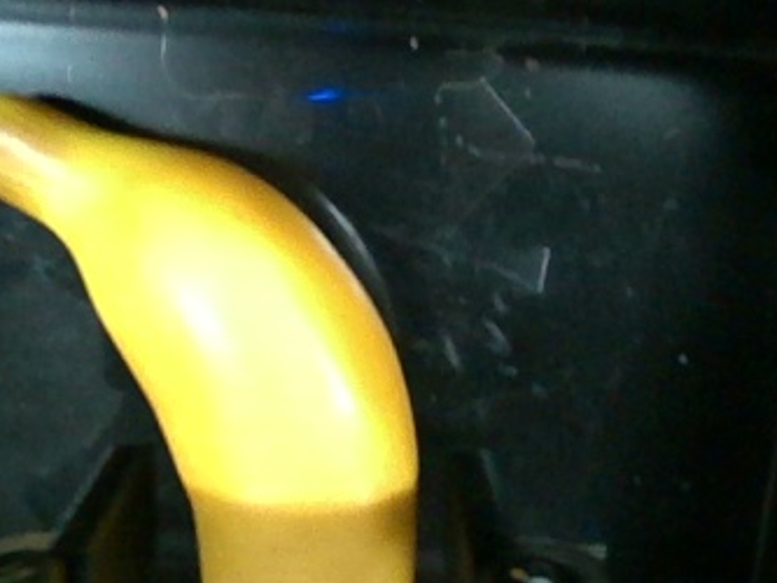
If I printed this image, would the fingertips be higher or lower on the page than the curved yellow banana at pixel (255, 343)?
In the image, the fingertips appear lower than the curved yellow banana at pixel (255, 343).
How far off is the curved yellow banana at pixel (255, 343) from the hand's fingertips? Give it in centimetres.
Close to 5.1 centimetres.
